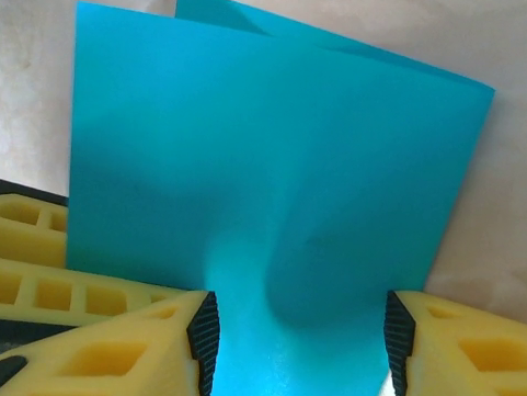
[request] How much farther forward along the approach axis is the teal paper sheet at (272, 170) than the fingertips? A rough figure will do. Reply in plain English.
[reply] That'd be 12 millimetres.
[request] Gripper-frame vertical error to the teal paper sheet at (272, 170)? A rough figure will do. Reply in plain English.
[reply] 28 millimetres up in the wrist view.
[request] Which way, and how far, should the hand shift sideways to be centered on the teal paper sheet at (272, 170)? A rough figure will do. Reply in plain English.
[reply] From here, 7 millimetres to the left.
